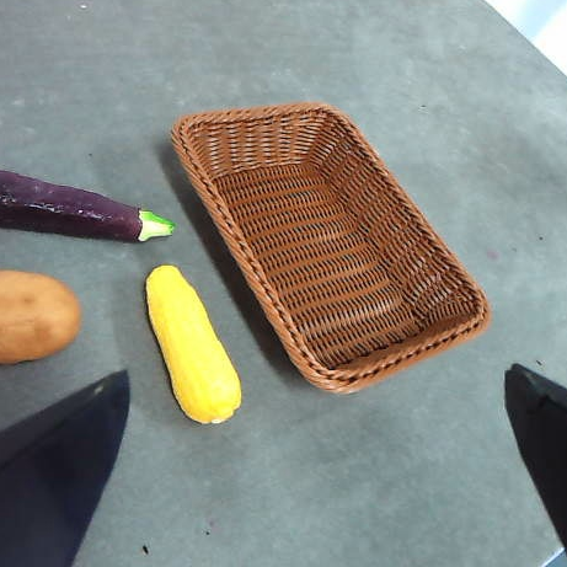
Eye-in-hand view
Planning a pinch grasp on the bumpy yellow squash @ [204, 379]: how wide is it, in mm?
39

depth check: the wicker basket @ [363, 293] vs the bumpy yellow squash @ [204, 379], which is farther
wicker basket

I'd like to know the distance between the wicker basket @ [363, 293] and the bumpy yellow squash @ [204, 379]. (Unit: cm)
18.7

